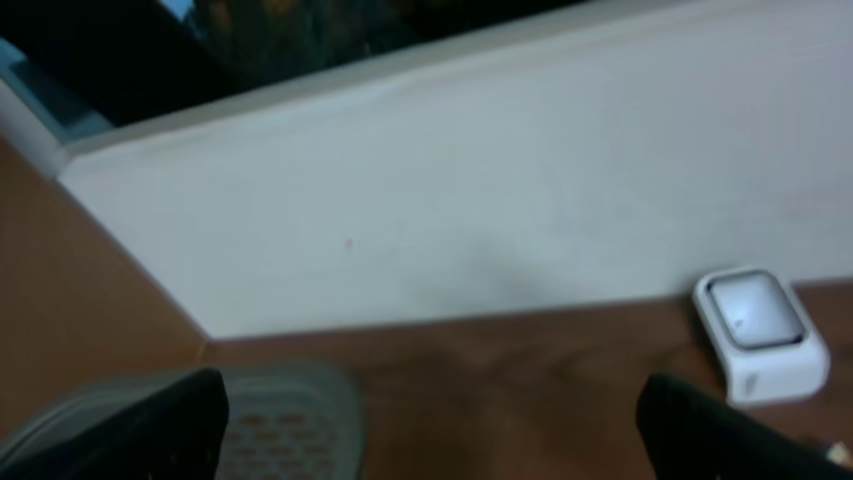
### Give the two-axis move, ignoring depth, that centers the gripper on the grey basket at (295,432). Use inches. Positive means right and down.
[-3.8, 7.5]

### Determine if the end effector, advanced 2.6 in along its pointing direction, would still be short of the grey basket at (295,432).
yes

